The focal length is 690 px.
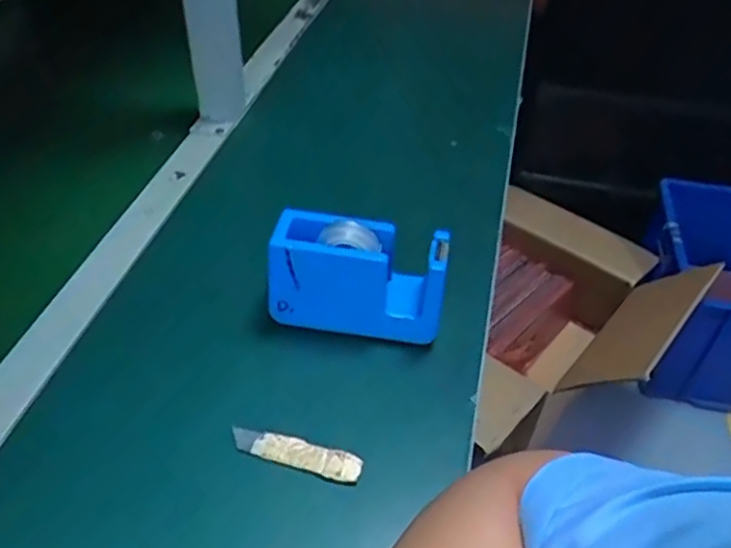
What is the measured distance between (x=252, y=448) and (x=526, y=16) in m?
0.817

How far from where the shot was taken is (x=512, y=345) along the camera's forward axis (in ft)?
4.279

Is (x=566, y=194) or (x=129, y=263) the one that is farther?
(x=566, y=194)

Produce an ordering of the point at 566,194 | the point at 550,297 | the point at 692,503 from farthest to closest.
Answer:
the point at 566,194 > the point at 550,297 > the point at 692,503

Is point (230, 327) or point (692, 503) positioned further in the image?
point (230, 327)

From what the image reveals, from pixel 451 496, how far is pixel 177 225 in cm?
37.1

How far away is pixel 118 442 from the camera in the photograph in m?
0.452

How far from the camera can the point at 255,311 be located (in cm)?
53.7

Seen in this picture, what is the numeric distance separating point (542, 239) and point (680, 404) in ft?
1.501

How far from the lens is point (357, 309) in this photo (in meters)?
0.512

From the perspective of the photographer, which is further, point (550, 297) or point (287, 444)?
point (550, 297)

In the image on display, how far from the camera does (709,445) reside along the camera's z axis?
4.937 feet

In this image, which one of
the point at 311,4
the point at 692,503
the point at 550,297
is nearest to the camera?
the point at 692,503

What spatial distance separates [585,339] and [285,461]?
3.816 ft

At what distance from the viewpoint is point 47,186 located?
30.04 inches

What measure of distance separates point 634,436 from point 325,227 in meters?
1.252

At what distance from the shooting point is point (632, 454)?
1.559 metres

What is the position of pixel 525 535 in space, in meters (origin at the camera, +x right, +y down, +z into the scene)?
(0.078, 0.127, 0.333)

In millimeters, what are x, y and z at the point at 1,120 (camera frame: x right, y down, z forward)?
(-415, -175, 781)

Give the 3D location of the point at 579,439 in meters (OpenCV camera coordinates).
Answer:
(0.479, 0.371, 1.538)

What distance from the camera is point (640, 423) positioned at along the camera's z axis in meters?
1.490

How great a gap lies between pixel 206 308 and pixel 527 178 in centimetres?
132.1

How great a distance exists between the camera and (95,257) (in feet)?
1.882
